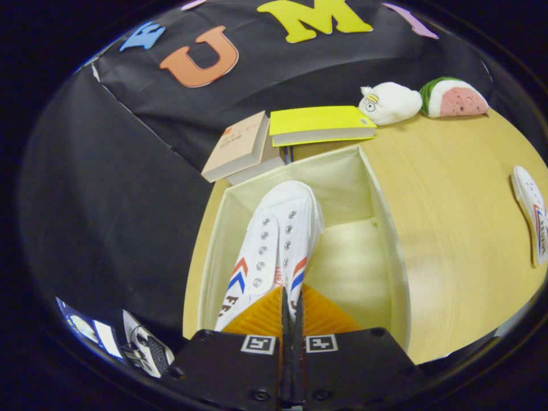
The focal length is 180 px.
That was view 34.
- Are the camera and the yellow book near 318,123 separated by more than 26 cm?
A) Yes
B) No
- A
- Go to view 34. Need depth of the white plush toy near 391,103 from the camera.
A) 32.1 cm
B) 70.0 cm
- A
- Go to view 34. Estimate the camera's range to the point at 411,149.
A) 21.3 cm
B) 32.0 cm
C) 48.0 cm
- B
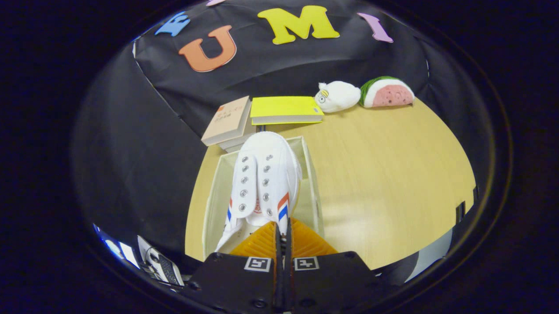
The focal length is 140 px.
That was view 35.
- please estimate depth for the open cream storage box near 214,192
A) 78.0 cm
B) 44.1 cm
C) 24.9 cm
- C
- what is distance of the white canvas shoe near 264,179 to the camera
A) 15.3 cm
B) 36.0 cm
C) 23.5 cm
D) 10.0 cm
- A
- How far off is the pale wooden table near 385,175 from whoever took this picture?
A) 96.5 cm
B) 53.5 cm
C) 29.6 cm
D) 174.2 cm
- C
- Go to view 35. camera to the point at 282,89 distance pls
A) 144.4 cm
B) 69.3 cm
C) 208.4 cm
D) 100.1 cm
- B
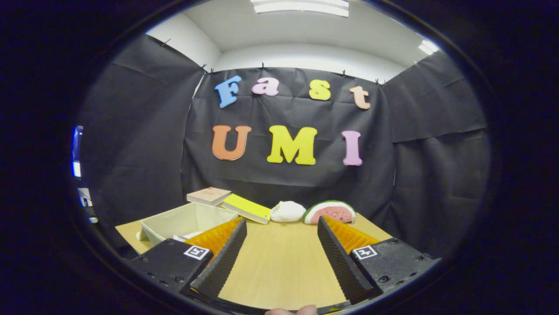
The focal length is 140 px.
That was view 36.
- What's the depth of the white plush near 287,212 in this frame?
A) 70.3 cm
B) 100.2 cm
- A
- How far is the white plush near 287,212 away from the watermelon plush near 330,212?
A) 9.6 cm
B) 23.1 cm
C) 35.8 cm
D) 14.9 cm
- B
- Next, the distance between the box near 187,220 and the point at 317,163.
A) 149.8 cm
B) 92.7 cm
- B
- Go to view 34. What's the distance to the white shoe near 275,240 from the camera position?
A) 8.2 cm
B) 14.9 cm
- B
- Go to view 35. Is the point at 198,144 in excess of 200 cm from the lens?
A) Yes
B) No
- B
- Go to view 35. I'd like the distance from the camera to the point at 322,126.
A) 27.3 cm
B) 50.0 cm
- B
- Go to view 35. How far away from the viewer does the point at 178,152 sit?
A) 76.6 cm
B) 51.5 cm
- A
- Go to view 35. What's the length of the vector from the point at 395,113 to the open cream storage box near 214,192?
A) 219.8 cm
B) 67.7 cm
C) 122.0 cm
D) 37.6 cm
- B
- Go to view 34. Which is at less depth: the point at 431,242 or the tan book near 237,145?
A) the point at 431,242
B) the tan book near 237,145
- A
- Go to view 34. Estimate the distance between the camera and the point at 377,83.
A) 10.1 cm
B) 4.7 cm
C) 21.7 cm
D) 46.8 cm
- D
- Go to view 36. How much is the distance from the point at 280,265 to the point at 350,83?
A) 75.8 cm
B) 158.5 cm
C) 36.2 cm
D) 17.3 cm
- B
